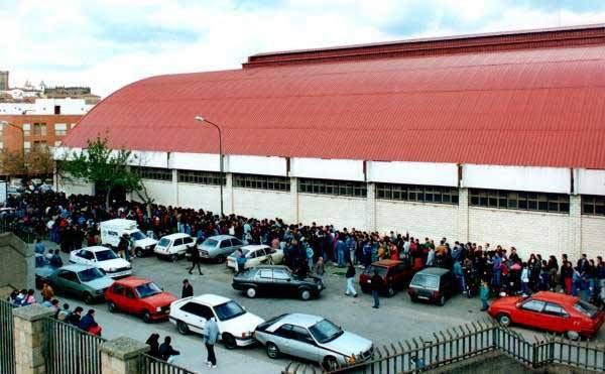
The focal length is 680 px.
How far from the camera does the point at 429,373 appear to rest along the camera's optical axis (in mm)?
14531

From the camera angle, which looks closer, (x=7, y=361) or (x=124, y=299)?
(x=7, y=361)

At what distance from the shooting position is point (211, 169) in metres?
42.6

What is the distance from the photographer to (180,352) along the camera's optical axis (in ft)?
67.0

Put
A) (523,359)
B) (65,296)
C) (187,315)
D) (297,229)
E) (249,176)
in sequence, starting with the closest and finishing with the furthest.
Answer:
(523,359), (187,315), (65,296), (297,229), (249,176)

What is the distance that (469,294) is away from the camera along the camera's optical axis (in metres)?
26.7

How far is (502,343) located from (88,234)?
24445 millimetres

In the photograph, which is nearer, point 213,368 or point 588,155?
point 213,368

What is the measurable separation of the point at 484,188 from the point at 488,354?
15553mm

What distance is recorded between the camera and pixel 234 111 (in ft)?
149

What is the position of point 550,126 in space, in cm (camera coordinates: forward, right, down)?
(3152, 1144, -280)

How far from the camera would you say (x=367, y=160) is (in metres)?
35.1

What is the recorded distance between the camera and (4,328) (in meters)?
14.7

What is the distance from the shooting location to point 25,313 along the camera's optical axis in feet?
43.9

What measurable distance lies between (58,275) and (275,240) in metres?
10.1

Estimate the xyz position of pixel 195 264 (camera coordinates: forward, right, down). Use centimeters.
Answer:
(3186, -502, 363)

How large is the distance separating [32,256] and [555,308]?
18347mm

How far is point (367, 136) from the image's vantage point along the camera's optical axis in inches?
1459

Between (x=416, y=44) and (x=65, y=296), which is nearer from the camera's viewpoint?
(x=65, y=296)

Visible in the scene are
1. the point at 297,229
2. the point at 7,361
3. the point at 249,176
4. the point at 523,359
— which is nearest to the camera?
the point at 7,361

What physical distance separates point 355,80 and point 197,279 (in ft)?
61.0

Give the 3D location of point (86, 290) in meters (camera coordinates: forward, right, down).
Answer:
(25.78, -8.18, 3.93)

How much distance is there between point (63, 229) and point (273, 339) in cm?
1974
